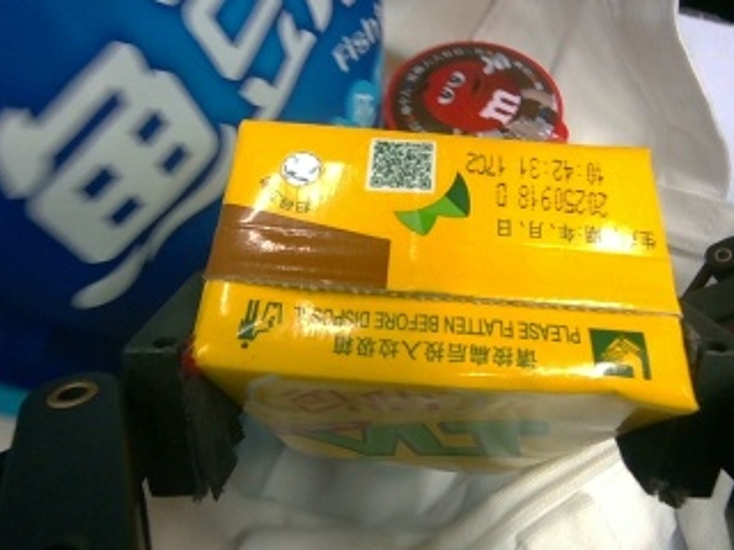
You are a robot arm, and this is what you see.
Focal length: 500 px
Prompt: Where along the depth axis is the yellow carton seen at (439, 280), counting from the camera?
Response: ~5.7 centimetres

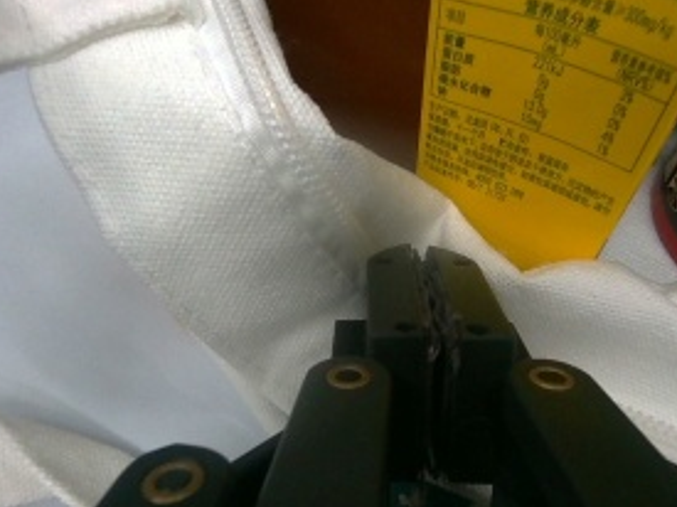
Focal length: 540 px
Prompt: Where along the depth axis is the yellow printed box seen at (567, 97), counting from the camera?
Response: ~8.6 centimetres

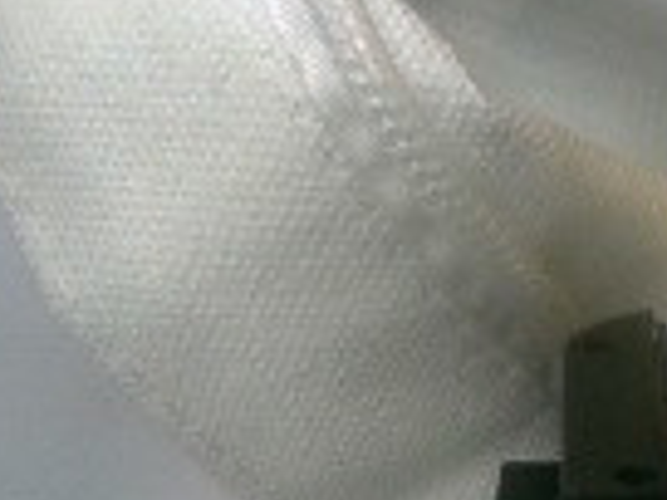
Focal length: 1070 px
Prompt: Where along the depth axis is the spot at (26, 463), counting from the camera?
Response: ~13.5 centimetres

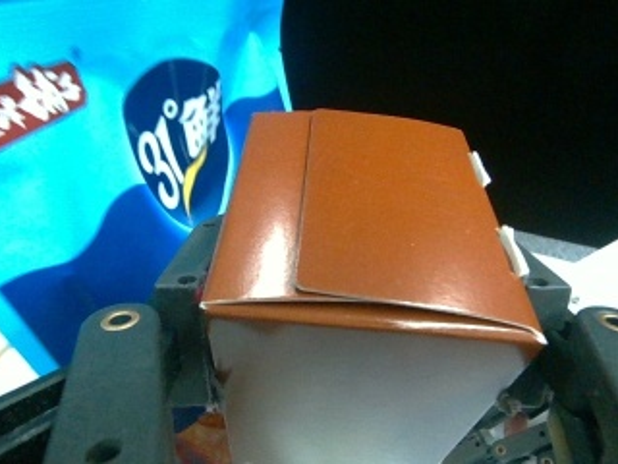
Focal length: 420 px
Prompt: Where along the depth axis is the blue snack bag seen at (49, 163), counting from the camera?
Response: ~10.1 centimetres

